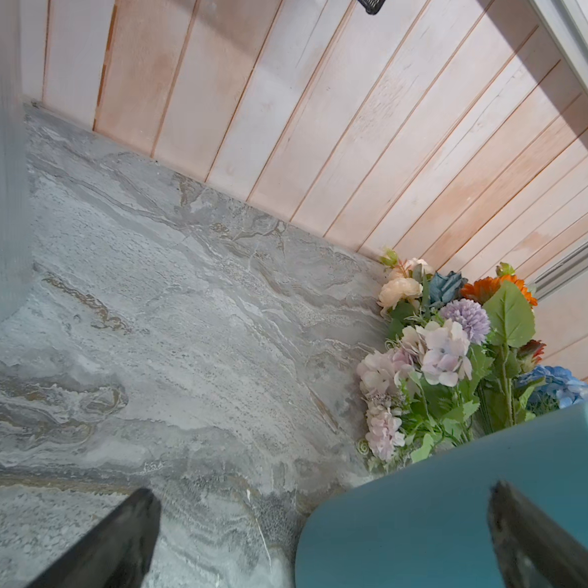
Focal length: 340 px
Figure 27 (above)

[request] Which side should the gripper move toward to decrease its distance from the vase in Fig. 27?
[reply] right
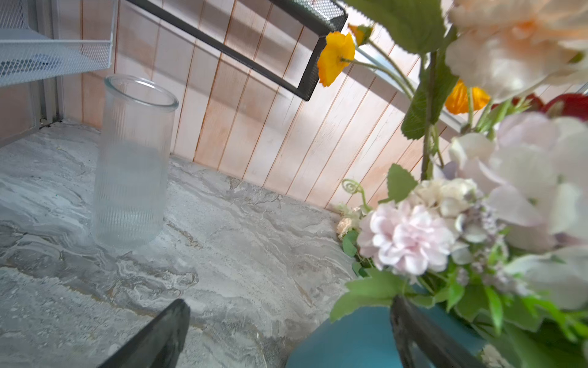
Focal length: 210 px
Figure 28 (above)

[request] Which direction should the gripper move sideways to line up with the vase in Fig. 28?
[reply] left
